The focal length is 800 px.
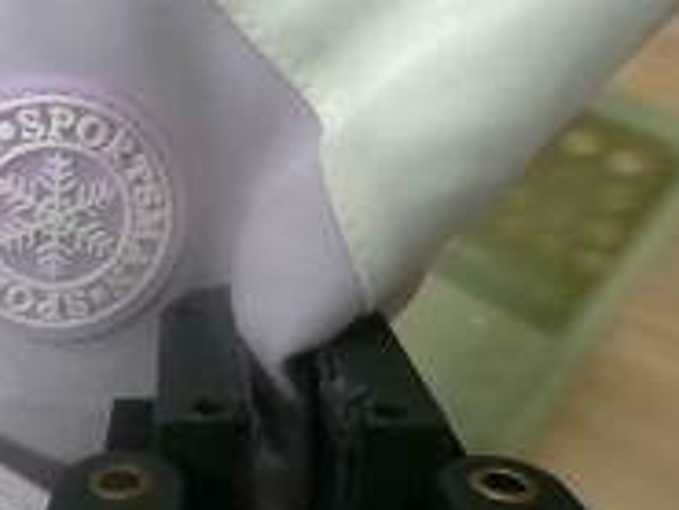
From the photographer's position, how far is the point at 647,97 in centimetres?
37.4

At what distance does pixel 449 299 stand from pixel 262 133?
22.6 centimetres

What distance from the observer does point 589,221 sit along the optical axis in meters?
0.288

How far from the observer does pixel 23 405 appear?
0.313 ft

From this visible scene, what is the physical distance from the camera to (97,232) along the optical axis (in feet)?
0.305

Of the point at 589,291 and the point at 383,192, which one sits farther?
the point at 589,291

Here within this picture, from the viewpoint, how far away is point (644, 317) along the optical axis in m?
0.307

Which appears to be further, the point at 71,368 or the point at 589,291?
the point at 589,291

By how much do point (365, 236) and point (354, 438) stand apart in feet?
0.081

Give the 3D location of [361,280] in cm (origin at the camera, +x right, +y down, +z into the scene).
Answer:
(0.2, 0.3, 9.4)

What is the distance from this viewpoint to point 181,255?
0.097m

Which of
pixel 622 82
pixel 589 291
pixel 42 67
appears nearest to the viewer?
pixel 42 67

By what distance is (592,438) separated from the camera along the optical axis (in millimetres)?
280

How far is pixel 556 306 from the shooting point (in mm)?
308

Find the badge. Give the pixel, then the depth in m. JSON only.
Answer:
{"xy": [49, 214], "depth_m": 0.091}

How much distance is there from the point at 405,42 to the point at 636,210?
190 mm

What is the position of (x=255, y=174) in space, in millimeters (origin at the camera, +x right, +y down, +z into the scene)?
(-10, -10, 97)
